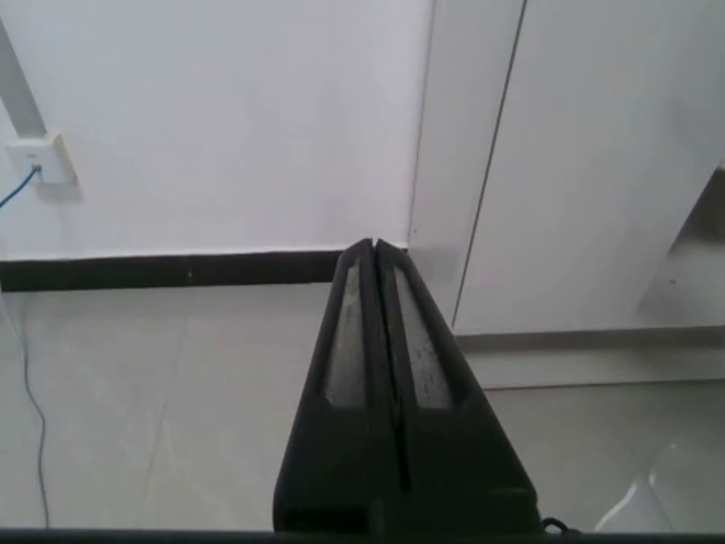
| the spot at (x=159, y=221) z distance from camera (cm) | 74.3 |
| depth of the floor at (x=154, y=423) (cm) | 64.7 |
| the spot at (x=535, y=316) camera range (cm) | 62.4 |
| depth at the spot at (x=580, y=302) (cm) | 61.5 |
| the floor at (x=154, y=423) to the spot at (x=103, y=516) dist (cm) | 12.4 |
